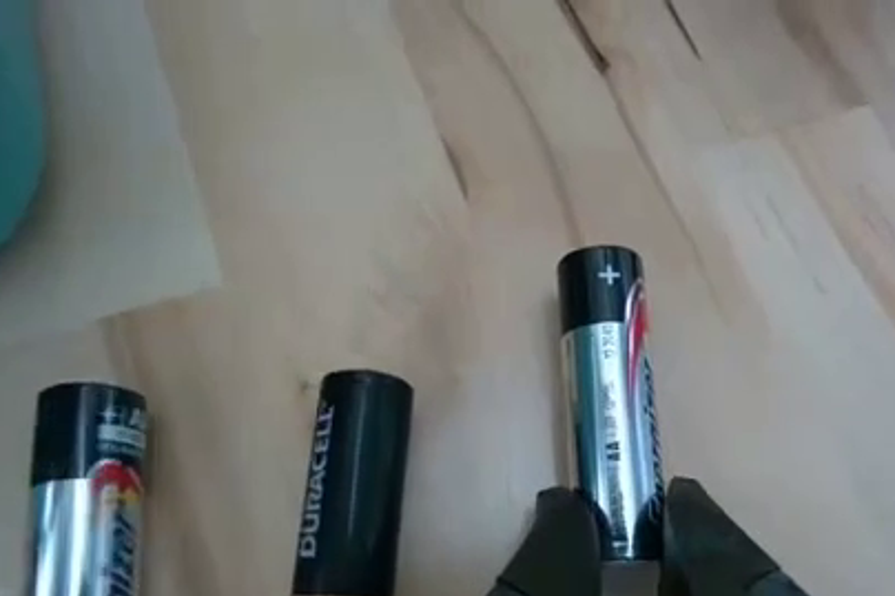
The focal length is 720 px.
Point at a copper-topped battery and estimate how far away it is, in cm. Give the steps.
Location: (346, 550)
Edge pixels: (303, 517), (397, 529)
Apparent size = √((397 − 303)² + (529 − 517)²) = 95 px
True size ≈ 1.3 cm
Depth = focal length × true size / apparent size = 720 × 1.3 / 95 = 9.9 cm
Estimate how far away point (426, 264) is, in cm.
12.4
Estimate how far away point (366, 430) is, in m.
0.10
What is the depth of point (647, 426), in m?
0.11
